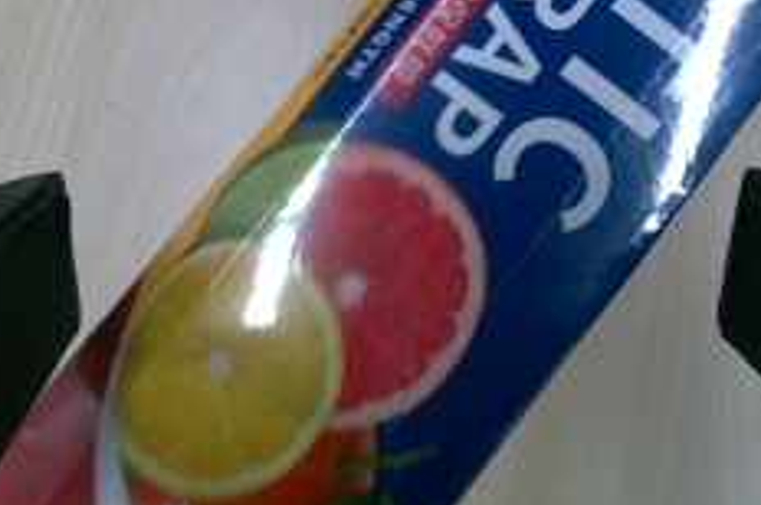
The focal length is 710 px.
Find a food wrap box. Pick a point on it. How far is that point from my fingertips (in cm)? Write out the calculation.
Where the fingertips would meet: pixel (389, 201), depth ≈ 11.4 cm
Food wrap box: pixel (290, 395), depth ≈ 8.9 cm
Forward = object depth − fingertip depth = 8.9 − 11.4 = -2.5 cm
Right of the fingertips ≈ -1.4 cm
Down from the fingertips ≈ 2.3 cm
Distance = √(forward² + right² + down²) = √((-2.5)² + (-1.4)² + 2.3²) = 3.7 cm
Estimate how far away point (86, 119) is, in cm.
22.4
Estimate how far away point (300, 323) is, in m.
0.090
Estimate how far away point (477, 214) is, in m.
0.091
